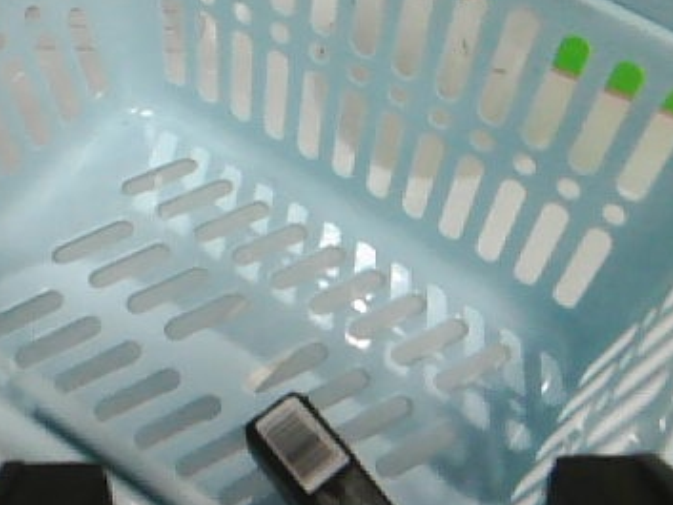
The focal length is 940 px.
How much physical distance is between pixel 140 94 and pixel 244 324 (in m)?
0.131

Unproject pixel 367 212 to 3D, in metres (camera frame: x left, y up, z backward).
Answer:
(-0.014, 0.018, -0.434)

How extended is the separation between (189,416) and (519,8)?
0.204m

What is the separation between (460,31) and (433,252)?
11.8cm

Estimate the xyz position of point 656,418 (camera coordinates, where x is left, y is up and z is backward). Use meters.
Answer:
(-0.074, -0.039, -0.221)

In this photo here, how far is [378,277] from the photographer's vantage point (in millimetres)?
427

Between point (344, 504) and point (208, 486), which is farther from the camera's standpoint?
point (208, 486)

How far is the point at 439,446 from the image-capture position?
0.387 m

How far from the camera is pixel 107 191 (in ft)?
1.447

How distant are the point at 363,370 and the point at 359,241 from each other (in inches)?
2.56

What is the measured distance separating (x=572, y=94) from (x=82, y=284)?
0.223m

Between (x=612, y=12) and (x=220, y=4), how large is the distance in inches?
6.63

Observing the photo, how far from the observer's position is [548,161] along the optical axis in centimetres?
34.7

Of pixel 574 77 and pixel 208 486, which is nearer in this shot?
pixel 574 77

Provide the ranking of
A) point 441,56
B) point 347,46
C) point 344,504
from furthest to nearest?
point 347,46 → point 441,56 → point 344,504

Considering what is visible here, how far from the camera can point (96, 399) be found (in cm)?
38.6

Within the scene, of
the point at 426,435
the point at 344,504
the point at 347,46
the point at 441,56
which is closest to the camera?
the point at 344,504

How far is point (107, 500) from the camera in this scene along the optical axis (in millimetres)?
105

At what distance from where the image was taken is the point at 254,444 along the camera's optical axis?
0.331m

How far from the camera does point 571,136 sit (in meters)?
0.333

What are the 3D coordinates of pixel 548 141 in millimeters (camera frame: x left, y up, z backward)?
(-76, 40, -342)

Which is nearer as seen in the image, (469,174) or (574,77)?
(574,77)

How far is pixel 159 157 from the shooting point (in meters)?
0.455
